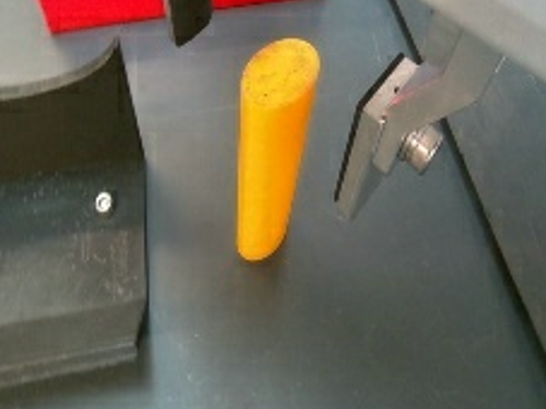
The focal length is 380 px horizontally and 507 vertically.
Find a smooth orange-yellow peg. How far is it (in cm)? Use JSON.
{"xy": [280, 85], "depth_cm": 13.9}
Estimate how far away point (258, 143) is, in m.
0.150
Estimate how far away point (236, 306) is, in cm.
20.5
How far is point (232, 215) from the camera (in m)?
0.230
